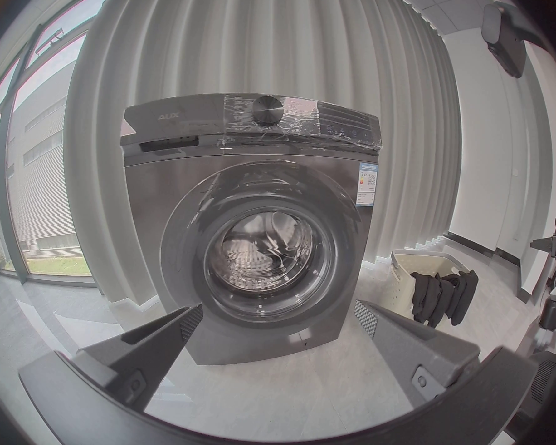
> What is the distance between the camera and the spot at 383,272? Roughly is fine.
106 centimetres.
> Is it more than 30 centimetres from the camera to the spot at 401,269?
Yep.
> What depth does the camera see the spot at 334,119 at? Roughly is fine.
31 centimetres.
